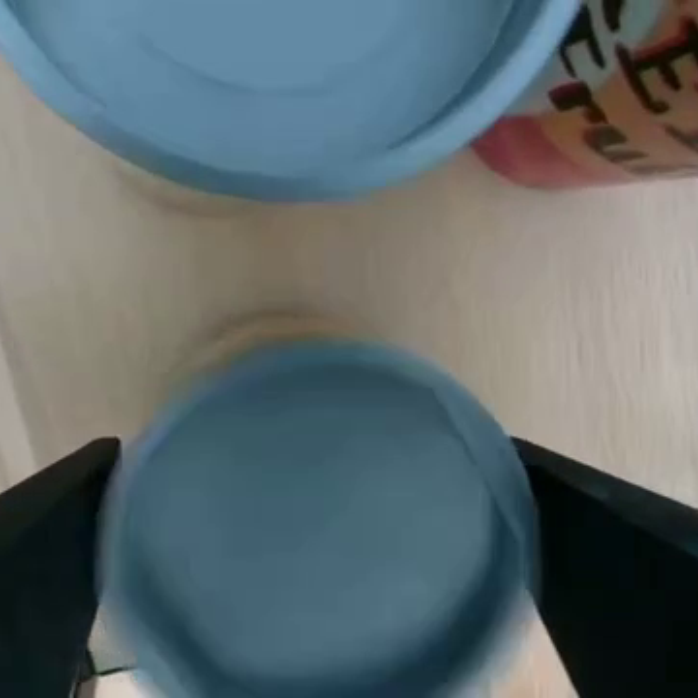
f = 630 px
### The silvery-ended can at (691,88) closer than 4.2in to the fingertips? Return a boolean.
true

